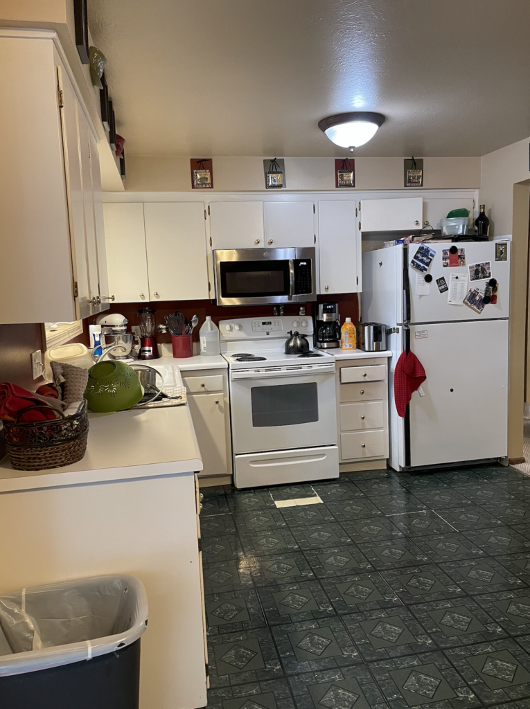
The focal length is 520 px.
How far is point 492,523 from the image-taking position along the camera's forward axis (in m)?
3.02

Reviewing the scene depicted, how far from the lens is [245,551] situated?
2.80 m

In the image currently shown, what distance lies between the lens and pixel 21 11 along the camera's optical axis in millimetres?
1279

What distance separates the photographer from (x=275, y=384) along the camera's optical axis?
3.62m

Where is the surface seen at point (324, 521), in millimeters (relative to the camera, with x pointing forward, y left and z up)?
(3121, -357, -1001)

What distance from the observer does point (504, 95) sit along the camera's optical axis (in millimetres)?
2750

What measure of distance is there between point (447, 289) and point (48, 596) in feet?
10.4

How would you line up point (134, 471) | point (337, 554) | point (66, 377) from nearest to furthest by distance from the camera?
point (134, 471)
point (66, 377)
point (337, 554)

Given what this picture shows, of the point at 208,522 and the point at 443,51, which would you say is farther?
the point at 208,522

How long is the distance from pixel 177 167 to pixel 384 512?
2731mm

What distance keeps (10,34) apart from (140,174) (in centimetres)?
241

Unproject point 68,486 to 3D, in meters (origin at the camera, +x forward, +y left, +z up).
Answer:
(1.47, 0.56, -0.37)

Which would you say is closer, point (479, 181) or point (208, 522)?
point (208, 522)

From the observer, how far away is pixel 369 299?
13.7 ft

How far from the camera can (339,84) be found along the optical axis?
2.49 meters

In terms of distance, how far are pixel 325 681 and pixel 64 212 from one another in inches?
70.2

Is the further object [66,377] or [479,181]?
[479,181]

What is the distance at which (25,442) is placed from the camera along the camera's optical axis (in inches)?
56.9

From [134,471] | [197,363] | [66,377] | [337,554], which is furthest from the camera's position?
[197,363]

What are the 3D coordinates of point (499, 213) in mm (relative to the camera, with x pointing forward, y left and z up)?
(3939, -1769, 1065)

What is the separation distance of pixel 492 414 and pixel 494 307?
79 cm

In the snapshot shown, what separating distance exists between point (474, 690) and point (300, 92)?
8.61ft

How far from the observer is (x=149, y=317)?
12.9ft
